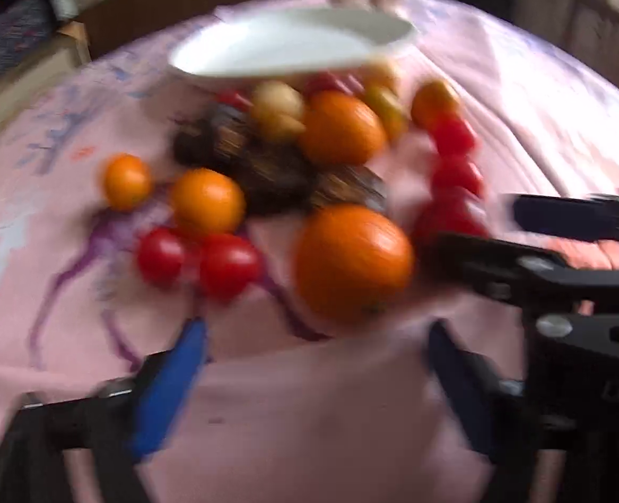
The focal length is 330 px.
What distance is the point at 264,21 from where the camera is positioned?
0.353m

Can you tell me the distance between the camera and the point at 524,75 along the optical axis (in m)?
0.249

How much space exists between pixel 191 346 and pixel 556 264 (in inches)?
4.48

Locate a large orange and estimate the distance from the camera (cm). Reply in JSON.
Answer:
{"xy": [352, 260], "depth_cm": 10.6}

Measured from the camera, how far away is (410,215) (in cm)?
16.2

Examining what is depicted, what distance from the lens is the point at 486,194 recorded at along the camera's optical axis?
163mm

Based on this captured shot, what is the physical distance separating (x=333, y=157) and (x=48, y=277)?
0.199m

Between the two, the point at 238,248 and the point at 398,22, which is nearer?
the point at 238,248

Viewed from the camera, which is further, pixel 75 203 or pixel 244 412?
pixel 75 203

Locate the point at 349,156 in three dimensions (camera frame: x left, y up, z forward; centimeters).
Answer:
(-2.1, 4.9, 16.3)

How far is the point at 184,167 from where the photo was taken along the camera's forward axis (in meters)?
0.209

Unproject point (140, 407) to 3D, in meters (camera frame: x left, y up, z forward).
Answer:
(0.041, -0.039, 0.066)

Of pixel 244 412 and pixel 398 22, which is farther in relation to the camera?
pixel 398 22

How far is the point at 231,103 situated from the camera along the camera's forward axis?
0.215 m

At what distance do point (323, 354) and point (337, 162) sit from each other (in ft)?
0.315

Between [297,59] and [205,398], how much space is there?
314 millimetres

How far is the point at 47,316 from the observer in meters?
0.148

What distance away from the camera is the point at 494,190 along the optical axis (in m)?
0.164
